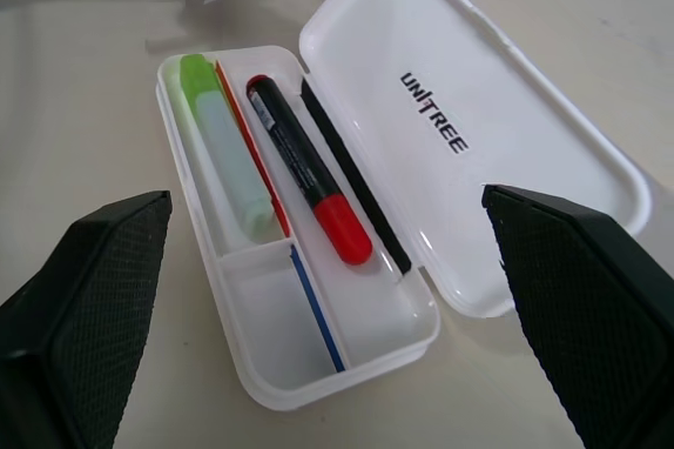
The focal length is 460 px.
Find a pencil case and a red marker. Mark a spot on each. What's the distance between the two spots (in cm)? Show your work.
Pencil case: at (276, 383), depth ≈ 19.2 cm
Red marker: at (308, 167), depth ≈ 24.2 cm
Offset in the image plane ≈ 9.1 cm
Depth offset = 24.2 - 19.2 = 5.0 cm
Straight-line distance = √(offset in the image plane² + depth offset²) = √(9.1² + 5.0²) = 10.4 cm
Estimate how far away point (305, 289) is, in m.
0.22
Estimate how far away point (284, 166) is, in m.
0.27
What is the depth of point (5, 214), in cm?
23.1
